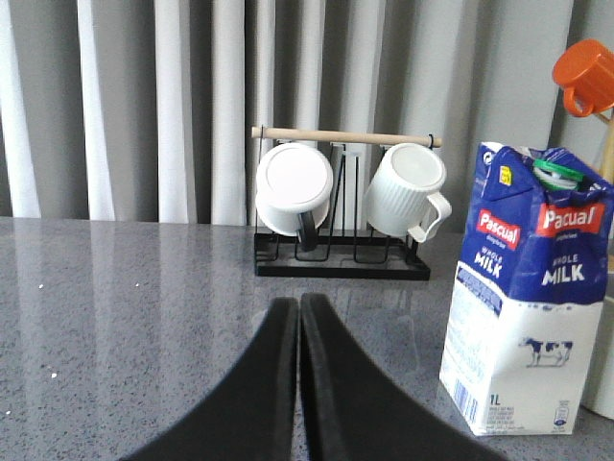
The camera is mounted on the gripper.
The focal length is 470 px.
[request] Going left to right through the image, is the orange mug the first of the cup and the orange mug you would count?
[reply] no
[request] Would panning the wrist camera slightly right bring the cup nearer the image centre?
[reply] yes
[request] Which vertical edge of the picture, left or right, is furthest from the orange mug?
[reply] left
